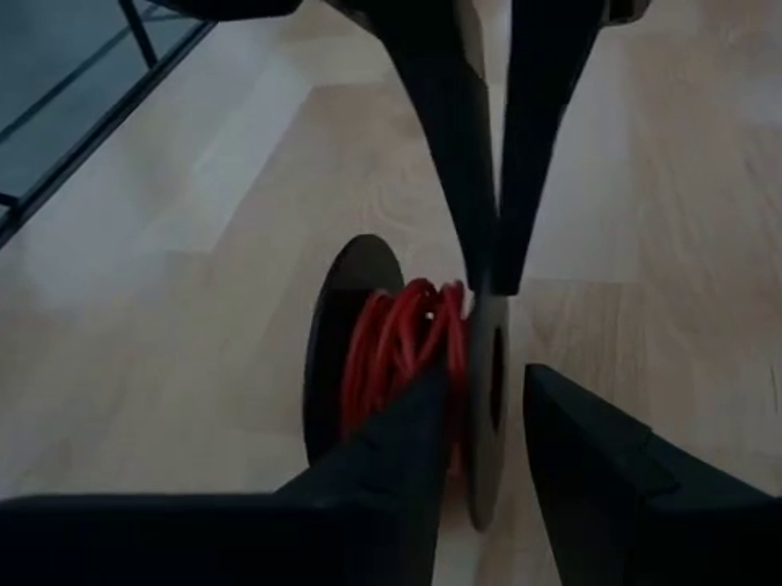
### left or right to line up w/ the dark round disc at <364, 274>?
Left

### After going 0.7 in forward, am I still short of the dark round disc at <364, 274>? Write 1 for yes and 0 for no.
1

